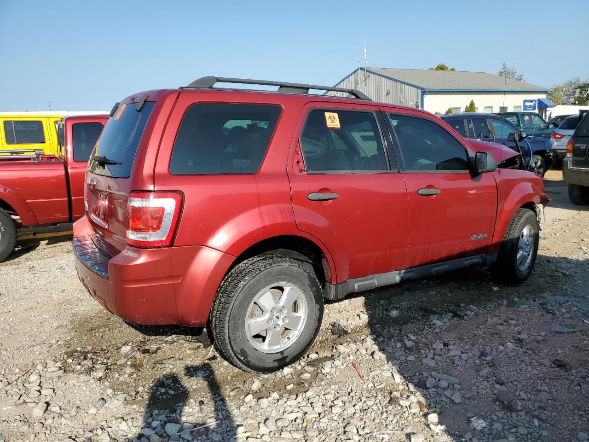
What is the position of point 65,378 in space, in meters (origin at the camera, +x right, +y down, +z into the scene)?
(-1.60, 1.10, 3.04)

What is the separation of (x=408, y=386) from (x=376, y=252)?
1042 millimetres

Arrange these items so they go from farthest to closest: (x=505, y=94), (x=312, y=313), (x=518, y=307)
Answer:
(x=505, y=94) > (x=518, y=307) > (x=312, y=313)

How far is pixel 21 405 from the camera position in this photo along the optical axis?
8.99 ft

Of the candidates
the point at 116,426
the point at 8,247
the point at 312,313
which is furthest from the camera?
the point at 8,247

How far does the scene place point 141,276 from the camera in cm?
259

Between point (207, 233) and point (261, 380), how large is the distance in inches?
44.2

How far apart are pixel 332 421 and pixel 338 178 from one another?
1.64 m

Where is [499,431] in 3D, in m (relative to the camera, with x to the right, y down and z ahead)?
(1.16, 1.19, 2.47)

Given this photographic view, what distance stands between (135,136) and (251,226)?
946 mm

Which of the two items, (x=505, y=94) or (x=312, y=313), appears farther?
(x=505, y=94)

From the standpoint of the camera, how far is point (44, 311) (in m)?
4.20

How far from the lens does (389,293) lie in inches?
177

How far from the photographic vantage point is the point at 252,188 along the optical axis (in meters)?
2.84

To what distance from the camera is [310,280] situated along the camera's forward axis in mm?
3127

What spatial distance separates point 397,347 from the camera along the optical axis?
343cm

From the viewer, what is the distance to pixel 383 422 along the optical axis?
2576 millimetres

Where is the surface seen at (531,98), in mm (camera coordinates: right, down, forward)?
(19689, -10199, 36250)

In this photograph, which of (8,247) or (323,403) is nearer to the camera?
(323,403)

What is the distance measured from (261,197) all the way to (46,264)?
4.21m

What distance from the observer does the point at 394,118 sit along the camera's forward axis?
372cm

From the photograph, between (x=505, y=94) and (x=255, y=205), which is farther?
(x=505, y=94)

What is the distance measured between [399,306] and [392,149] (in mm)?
1537
